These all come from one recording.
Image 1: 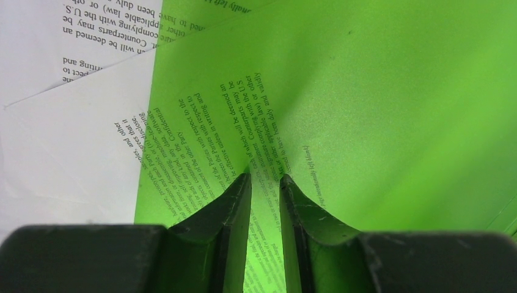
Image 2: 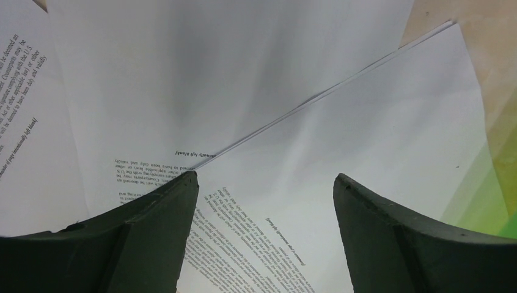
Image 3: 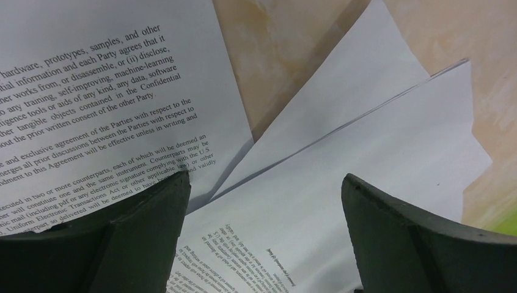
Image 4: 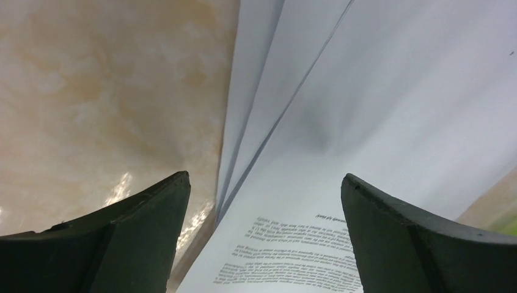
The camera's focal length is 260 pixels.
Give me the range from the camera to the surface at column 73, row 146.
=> From the viewpoint of this photo, the surface at column 73, row 146 is 13.8 centimeters away.
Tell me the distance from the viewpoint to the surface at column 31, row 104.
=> The surface at column 31, row 104 has a depth from the camera of 12.3 centimeters.
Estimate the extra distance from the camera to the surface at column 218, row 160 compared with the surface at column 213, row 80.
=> Relative to the surface at column 213, row 80, the surface at column 218, row 160 is further back by 2.7 centimeters.
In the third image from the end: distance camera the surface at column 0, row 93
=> Along the camera's viewing axis, the surface at column 0, row 93 is 17.9 centimeters out.
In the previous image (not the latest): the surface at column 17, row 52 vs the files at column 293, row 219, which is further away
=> Comparing how far the surface at column 17, row 52 and the files at column 293, row 219 are from the camera, the farther is the files at column 293, row 219.
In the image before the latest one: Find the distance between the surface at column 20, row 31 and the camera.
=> The distance between the lens and the surface at column 20, row 31 is 10.0 centimeters.
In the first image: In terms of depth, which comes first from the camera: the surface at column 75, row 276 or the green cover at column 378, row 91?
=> Out of the surface at column 75, row 276 and the green cover at column 378, row 91, closest to the camera is the surface at column 75, row 276.
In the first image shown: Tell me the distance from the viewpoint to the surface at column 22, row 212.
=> The surface at column 22, row 212 is at a depth of 14.9 centimeters.
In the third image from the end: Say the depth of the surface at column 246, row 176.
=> Relative to the camera, the surface at column 246, row 176 sits at a depth of 20.5 centimeters.
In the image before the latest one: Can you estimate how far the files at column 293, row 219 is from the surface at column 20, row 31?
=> A straight line from the surface at column 20, row 31 to the files at column 293, row 219 would be 17.8 centimeters long.
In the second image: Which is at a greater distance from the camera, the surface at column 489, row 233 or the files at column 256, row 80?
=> Of the surface at column 489, row 233 and the files at column 256, row 80, the more remote from the camera is the surface at column 489, row 233.
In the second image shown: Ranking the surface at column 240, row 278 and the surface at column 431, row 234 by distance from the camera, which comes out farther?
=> Comparing how far the surface at column 240, row 278 and the surface at column 431, row 234 are from the camera, the farther is the surface at column 240, row 278.
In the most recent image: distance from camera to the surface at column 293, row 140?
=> The range from the camera to the surface at column 293, row 140 is 16.0 centimeters.
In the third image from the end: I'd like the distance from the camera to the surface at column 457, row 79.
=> By my estimate, the surface at column 457, row 79 is 17.1 centimeters from the camera.
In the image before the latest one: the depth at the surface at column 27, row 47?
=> The surface at column 27, row 47 has a depth from the camera of 10.3 centimeters.
